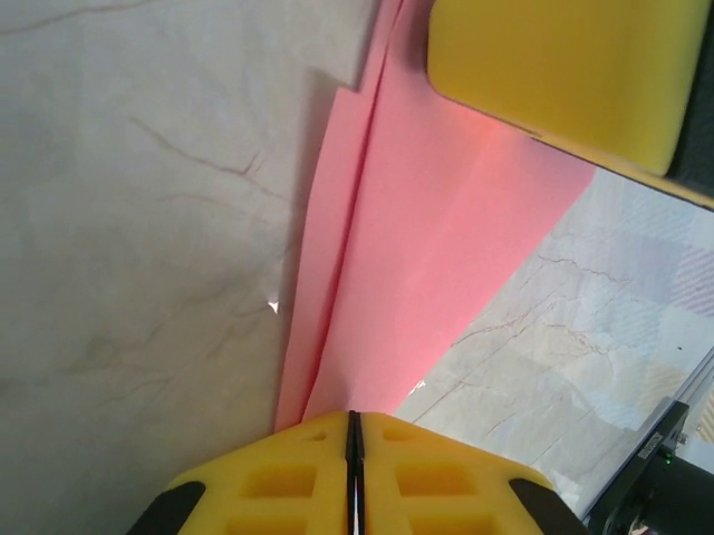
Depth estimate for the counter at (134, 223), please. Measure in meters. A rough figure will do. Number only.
0.06
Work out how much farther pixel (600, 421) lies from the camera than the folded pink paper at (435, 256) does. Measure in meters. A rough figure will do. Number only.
0.14
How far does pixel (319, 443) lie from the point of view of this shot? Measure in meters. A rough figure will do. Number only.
0.07
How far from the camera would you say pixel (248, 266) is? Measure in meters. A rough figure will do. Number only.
0.07
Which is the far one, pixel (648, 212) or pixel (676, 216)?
pixel (676, 216)
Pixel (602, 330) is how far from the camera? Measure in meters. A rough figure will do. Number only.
0.20
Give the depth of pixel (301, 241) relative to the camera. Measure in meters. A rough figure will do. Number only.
0.07
